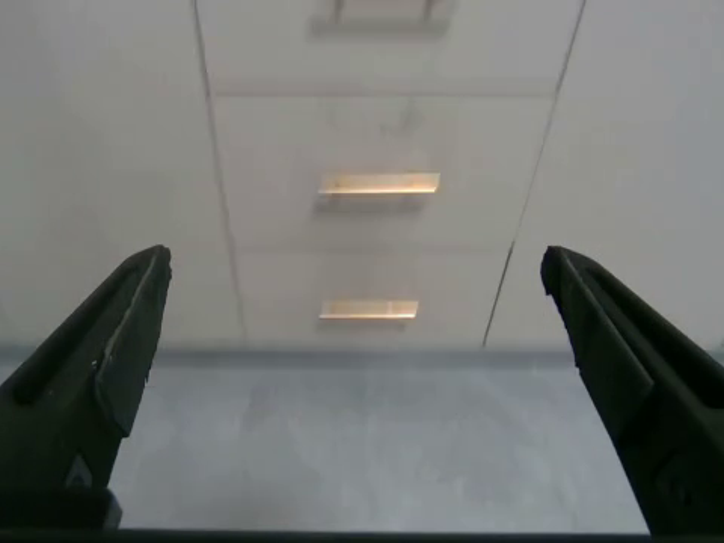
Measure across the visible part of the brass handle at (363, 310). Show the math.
True span ≈ 15.6 cm
Edges: (320, 310), (417, 310)
Apparent span = 417 − 320 = 97 px
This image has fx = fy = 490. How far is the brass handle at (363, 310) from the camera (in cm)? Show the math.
Distance from the camera = focal length × true span ÷ apparent span = 490 × 15.6 ÷ 97 = 78.8 cm
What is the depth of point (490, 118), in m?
0.573
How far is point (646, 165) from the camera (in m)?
0.617
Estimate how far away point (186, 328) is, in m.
0.837
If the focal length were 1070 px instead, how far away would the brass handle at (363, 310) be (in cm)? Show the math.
Distance from the camera = focal length × true span ÷ apparent span = 1070 × 15.6 ÷ 97 = 172.1 cm
